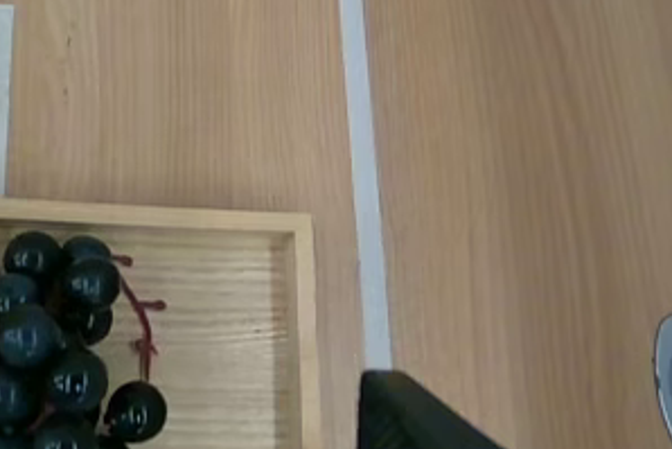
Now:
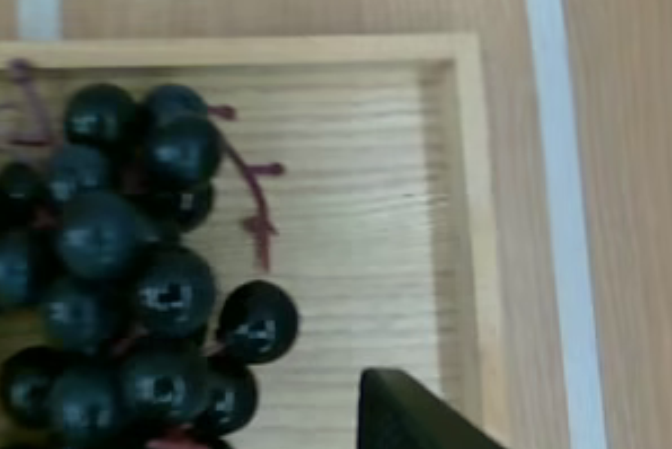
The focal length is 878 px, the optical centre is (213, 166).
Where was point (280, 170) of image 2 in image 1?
[162, 306]
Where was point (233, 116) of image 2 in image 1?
[130, 263]
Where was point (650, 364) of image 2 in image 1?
out of view
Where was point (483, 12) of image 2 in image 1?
[321, 199]
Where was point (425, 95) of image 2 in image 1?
[273, 257]
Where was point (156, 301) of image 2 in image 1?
[64, 385]
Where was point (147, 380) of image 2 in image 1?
[52, 443]
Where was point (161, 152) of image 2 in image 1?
[75, 282]
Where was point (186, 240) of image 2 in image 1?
[88, 349]
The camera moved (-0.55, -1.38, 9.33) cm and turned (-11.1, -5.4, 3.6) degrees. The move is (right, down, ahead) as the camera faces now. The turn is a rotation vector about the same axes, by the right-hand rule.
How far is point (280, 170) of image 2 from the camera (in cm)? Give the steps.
Match in image 1: (162, 306)
Lens distortion: small
With the camera's turn undone = (162, 306) rotated by (11.1, 5.4, -3.6) degrees = (249, 135)
Shift in y = 135 - 170 = -35 px
Pixels from centre = 135 - 166 = -31 px
Depth = (focal length · move down - pixels from centre · move ahead) / shift = (878 · (-1.38) - (-31) · 9.33) / (-35) = (-1211.64 - (-289.23)) / (-35) = -922.41 / (-35) = 26.4 cm
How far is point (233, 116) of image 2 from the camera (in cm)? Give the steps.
Match in image 1: (130, 263)
Lens distortion: small
With the camera's turn undone = (130, 263) rotated by (11.1, 5.4, -3.6) degrees = (214, 95)
Shift in y = 95 - 116 = -21 px
Pixels from centre = 95 - 166 = -71 px
Depth = (focal length · move down - pixels from centre · move ahead) / shift = (878 · (-1.38) - (-71) · 9.33) / (-21) = (-1211.64 - (-662.43)) / (-21) = -549.21 / (-21) = 26.2 cm
